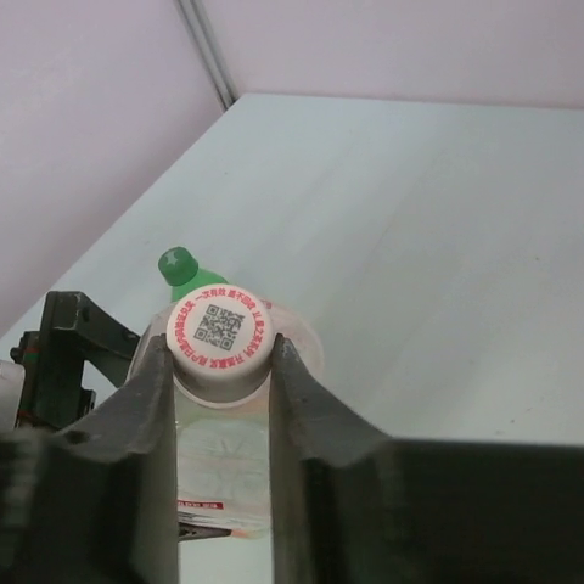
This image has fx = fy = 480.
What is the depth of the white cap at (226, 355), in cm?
13.9
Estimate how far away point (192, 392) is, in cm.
13.5
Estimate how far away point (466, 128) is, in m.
0.606
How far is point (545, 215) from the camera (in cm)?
47.9
